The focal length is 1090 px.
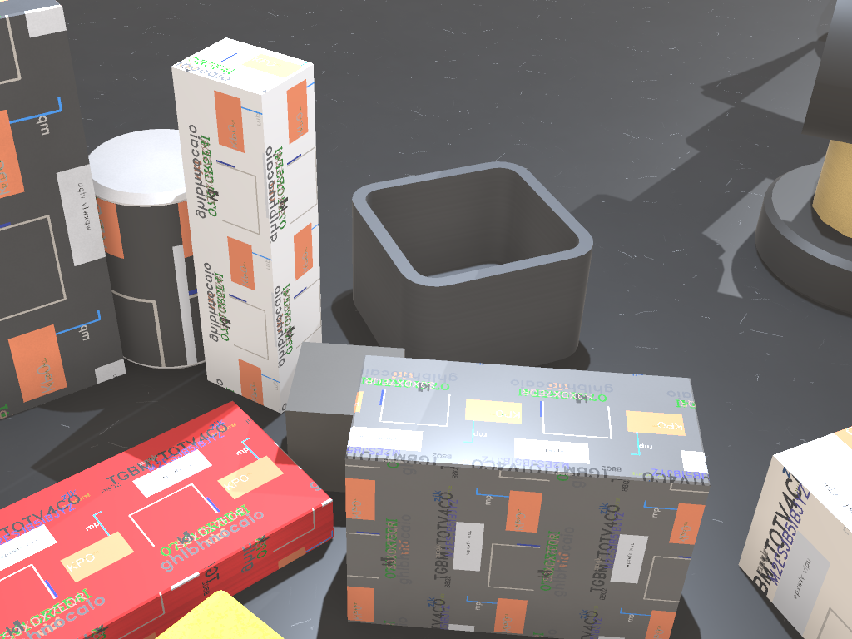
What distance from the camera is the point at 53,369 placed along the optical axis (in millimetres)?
558

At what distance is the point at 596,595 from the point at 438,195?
0.27m

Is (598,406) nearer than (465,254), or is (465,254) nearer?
(598,406)

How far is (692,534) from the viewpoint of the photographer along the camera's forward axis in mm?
417

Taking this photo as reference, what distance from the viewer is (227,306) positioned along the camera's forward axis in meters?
0.54

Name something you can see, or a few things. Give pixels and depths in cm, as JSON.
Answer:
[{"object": "bin", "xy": [463, 240], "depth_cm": 66.2}]

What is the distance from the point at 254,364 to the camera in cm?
55.6

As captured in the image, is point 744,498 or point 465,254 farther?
point 465,254

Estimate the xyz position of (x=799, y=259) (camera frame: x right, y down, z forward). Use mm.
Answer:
(224, -36, 654)

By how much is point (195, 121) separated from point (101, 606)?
210mm

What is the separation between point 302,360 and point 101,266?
0.11 meters

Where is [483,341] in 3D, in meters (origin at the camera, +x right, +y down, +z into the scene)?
(0.030, 0.012, 0.577)

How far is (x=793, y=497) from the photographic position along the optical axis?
0.45 metres

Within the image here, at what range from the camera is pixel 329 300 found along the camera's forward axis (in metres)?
0.65

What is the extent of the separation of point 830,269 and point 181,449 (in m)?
0.39

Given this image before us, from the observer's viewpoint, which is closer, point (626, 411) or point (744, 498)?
point (626, 411)

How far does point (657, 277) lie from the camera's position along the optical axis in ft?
2.22

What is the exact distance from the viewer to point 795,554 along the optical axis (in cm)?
45.6
